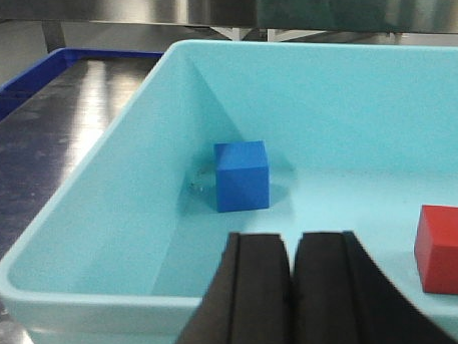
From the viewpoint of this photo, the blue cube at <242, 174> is 32 centimetres away.
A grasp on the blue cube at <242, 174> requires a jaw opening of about 3 centimetres.
